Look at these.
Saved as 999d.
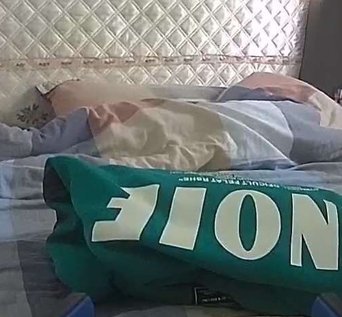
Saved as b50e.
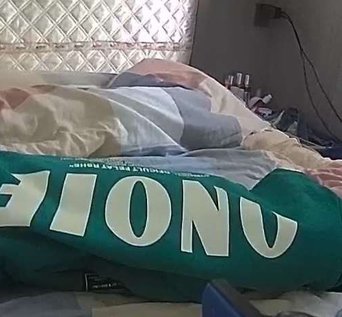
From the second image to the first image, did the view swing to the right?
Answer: no
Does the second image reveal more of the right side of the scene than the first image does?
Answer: yes
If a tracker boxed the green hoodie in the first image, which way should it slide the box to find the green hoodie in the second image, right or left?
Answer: left
